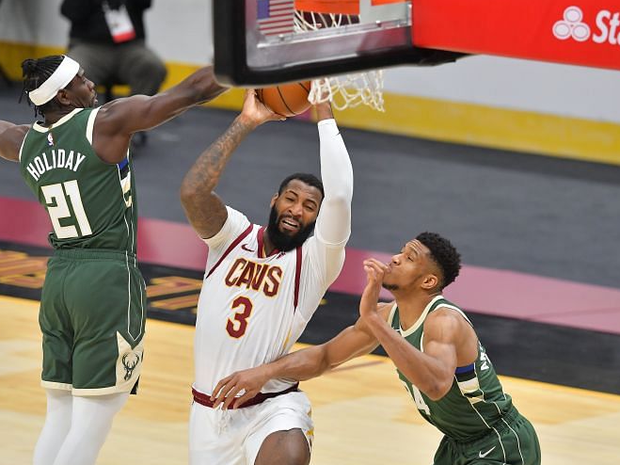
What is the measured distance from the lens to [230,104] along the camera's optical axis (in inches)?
1178

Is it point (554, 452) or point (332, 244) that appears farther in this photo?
point (554, 452)

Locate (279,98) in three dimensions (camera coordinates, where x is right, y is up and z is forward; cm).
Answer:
(-11, 48, 1037)

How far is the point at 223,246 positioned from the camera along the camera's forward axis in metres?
11.6

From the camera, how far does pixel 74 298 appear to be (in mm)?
10873

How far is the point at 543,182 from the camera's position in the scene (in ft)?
82.7

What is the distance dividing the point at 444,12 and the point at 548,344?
891 cm

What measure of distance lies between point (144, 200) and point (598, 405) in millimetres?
8276

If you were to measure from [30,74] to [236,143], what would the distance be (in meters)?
0.87

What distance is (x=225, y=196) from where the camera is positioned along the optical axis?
76.6 feet

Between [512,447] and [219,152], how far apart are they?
63.5 inches

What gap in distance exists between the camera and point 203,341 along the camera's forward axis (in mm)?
11367

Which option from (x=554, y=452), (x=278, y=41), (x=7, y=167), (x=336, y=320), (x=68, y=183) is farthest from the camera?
(x=7, y=167)

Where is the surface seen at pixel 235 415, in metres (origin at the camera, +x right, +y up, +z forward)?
(-0.29, -0.71, 11.20)

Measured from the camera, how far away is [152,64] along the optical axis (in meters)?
24.9

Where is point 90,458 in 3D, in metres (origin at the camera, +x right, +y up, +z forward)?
(-0.82, -0.85, 10.76)

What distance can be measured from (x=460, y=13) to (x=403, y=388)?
7.32 meters

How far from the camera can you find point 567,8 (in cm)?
861

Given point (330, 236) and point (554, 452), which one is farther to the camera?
point (554, 452)

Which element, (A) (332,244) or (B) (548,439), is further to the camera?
(B) (548,439)

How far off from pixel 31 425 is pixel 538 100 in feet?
42.4

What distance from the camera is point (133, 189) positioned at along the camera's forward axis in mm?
11138

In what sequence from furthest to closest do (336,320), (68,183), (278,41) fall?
1. (336,320)
2. (68,183)
3. (278,41)
